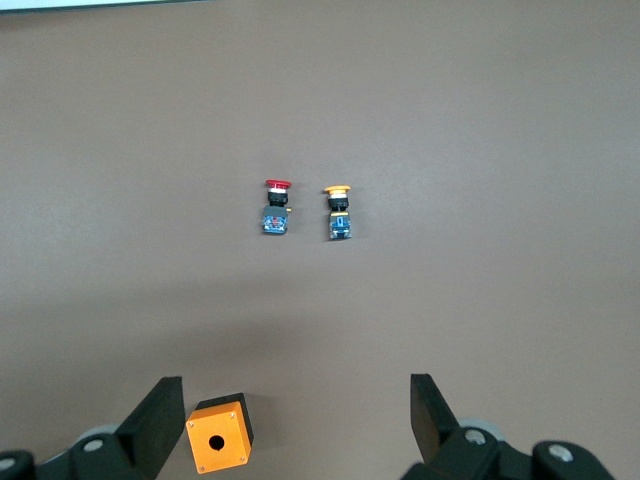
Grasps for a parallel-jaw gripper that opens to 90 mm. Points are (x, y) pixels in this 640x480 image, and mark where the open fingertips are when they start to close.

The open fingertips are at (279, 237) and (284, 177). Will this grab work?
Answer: Yes

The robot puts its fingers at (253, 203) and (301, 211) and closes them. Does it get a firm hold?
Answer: Yes

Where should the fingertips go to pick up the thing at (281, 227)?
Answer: [[259, 205], [294, 208]]

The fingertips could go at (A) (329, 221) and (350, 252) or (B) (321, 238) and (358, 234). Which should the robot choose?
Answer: B

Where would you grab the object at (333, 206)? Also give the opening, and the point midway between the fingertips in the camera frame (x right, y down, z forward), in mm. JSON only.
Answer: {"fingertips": [[322, 212], [355, 212]], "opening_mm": 48, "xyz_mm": [25, -43, 580]}

